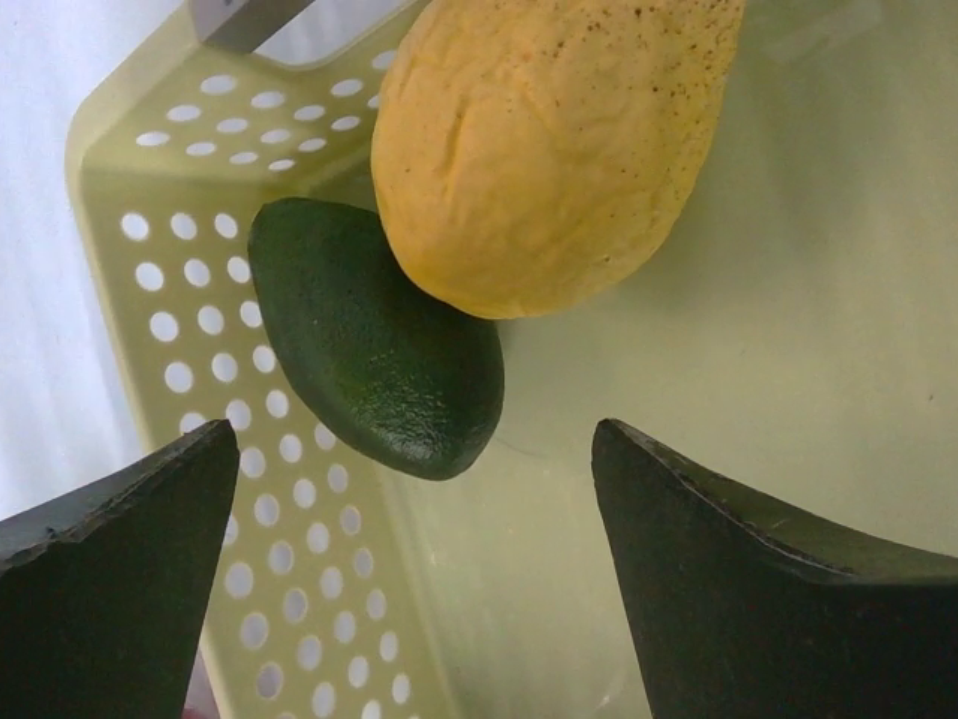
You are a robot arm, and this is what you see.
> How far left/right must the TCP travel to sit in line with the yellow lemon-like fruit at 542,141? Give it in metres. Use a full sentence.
The left-right offset of the yellow lemon-like fruit at 542,141 with respect to the end effector is 0.022 metres right.
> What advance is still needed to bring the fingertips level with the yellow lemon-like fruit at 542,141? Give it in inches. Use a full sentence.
Moving straight along its axis, the tool tip reaches the level of the yellow lemon-like fruit at 542,141 after 0.8 inches.
